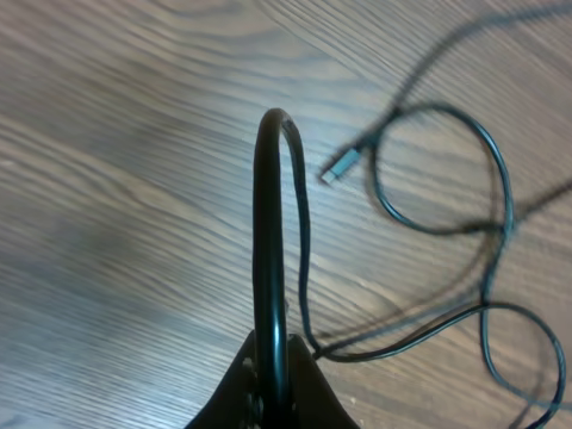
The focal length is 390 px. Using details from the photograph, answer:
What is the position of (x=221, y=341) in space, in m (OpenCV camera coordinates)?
(-0.043, 0.084, 0.256)

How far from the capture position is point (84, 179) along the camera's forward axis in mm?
225

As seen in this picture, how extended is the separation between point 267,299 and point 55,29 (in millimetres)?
222

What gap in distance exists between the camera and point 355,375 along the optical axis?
0.28m

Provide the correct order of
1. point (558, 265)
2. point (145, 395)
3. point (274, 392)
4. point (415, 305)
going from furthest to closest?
1. point (558, 265)
2. point (415, 305)
3. point (145, 395)
4. point (274, 392)

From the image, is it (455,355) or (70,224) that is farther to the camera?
(455,355)

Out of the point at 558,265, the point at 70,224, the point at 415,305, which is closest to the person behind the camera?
the point at 70,224

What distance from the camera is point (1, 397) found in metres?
0.23

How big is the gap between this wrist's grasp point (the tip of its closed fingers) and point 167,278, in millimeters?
165

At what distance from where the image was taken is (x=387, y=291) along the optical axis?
0.28 metres

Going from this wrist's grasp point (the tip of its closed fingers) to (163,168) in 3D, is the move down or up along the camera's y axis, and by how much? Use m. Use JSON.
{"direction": "up", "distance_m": 0.062}

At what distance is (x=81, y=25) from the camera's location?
0.22m

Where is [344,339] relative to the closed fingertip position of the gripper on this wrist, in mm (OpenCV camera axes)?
(44, 55, 181)

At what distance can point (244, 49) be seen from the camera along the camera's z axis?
0.780ft

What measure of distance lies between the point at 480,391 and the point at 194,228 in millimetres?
261

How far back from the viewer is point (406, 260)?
280 millimetres

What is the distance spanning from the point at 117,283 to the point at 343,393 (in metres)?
0.18

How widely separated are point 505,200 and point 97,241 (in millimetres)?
288

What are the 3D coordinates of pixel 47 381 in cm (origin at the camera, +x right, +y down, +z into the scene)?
(-14.7, 10.3, 23.4)

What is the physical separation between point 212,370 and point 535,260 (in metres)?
0.26

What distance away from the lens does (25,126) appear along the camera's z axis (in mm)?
215

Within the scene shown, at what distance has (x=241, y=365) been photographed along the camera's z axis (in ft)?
0.24

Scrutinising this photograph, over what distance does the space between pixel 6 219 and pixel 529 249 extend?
363mm

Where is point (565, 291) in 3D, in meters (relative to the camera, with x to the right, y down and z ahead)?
(0.230, 0.063, 0.317)

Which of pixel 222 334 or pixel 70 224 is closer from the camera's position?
pixel 70 224

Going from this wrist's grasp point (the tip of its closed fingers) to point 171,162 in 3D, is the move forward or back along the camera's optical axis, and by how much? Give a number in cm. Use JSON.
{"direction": "forward", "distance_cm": 14.0}
